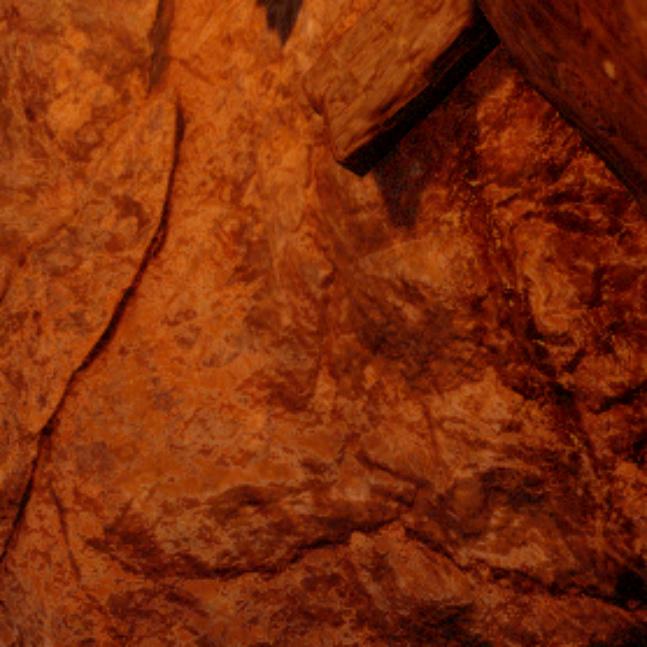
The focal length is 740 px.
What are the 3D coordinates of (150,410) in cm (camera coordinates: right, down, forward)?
(-46, 25, 211)

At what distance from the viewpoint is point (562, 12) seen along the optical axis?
0.90m

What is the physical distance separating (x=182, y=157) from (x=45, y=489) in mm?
1055

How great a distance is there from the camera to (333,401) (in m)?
1.84

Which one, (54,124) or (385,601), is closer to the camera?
(385,601)

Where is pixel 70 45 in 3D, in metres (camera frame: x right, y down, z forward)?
(-0.81, -0.90, 2.73)

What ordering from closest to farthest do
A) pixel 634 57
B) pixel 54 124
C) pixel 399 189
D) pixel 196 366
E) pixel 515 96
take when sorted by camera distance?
1. pixel 634 57
2. pixel 515 96
3. pixel 399 189
4. pixel 196 366
5. pixel 54 124

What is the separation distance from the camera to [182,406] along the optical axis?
2.05m

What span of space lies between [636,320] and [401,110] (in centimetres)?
59

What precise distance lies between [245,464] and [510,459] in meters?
0.79

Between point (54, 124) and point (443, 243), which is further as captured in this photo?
point (54, 124)

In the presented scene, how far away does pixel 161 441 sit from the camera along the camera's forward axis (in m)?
2.04

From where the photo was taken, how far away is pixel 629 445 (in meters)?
1.16

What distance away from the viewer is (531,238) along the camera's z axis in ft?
4.29

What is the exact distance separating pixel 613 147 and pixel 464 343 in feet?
1.98

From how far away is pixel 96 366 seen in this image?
2276 mm

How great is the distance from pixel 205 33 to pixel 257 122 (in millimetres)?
451

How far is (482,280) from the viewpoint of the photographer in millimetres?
1392

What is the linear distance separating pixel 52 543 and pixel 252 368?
0.76 m

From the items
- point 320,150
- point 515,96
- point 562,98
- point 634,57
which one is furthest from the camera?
point 320,150

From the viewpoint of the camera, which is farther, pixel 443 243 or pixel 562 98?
pixel 443 243

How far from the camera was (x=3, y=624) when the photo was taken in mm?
2261

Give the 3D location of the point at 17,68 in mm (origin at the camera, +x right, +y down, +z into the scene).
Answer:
(-1045, -867, 2888)
